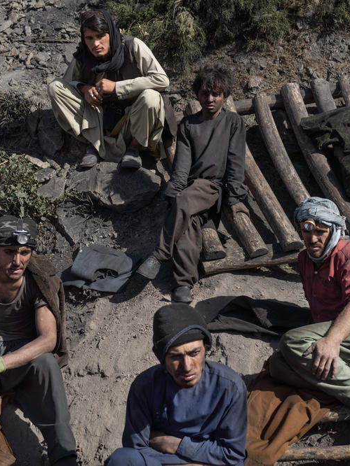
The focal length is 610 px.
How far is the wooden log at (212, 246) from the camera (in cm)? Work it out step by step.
Edge pixels: (212, 228), (212, 260)
Actual size ≈ 26.7 cm
Size in pixels = 260 - 228 = 32 px
Distance from the camera = focal length * actual size / size in pixels = 610 * 26.7 / 32 = 509.0 cm
